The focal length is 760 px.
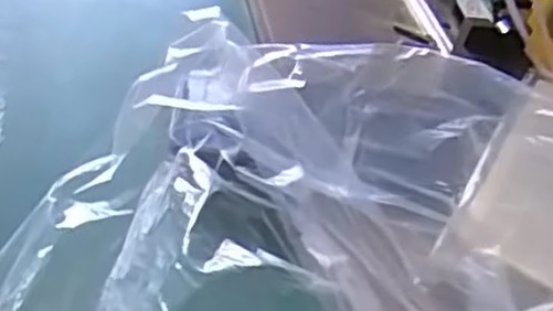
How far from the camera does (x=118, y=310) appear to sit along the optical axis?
1.016ft

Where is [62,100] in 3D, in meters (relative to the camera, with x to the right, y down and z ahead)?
(-0.134, -0.034, 0.465)

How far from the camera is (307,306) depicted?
0.972 feet

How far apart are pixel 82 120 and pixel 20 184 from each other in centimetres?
6.9

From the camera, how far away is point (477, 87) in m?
0.316

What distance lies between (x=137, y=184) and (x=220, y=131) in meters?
0.056

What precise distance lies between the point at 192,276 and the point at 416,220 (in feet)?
0.340

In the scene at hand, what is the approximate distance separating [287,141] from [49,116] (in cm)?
19.2

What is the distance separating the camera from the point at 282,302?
0.296m

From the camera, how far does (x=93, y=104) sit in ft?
1.525

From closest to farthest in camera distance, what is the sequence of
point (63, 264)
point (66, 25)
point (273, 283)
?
point (273, 283), point (63, 264), point (66, 25)

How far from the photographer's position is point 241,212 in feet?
1.030

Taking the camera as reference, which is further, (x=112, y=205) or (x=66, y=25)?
(x=66, y=25)

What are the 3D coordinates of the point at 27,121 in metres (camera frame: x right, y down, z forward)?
(-0.149, -0.019, 0.444)

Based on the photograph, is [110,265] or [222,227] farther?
[110,265]

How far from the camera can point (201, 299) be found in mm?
294

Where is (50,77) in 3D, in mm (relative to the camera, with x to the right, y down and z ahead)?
(-148, -50, 484)

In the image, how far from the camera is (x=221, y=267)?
0.291 metres

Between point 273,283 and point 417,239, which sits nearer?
point 273,283

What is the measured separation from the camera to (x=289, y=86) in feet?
1.020

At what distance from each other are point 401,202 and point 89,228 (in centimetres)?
13.7

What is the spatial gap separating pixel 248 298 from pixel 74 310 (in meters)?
0.078

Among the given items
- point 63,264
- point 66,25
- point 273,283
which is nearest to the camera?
point 273,283
